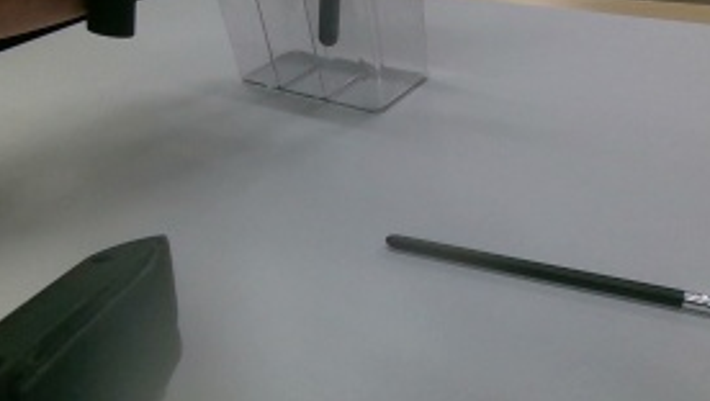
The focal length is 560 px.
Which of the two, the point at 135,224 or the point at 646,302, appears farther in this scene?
the point at 135,224

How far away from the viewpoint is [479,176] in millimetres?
268

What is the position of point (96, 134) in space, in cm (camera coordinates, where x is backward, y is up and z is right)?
(-37.2, 4.2, -16.5)

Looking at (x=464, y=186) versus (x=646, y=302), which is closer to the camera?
(x=646, y=302)

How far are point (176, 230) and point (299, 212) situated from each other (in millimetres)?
60

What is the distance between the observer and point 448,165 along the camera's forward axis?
0.28 m

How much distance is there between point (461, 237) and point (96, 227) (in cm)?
18.0

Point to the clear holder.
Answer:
(320, 6)

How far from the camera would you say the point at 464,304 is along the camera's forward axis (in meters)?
0.20

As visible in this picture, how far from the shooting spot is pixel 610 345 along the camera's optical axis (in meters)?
0.18

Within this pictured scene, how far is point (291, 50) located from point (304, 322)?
7.75 inches

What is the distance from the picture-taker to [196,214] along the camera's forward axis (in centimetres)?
28.1

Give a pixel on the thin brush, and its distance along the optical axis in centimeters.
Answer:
[546,271], 20.9 centimeters

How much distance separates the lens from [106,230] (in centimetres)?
28.3

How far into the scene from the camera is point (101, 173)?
32.9 centimetres

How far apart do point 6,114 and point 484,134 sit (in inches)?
13.53

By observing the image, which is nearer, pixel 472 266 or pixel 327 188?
pixel 472 266

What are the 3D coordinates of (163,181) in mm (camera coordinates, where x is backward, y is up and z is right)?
(-312, 10, -103)

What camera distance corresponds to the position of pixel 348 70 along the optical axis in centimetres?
33.0
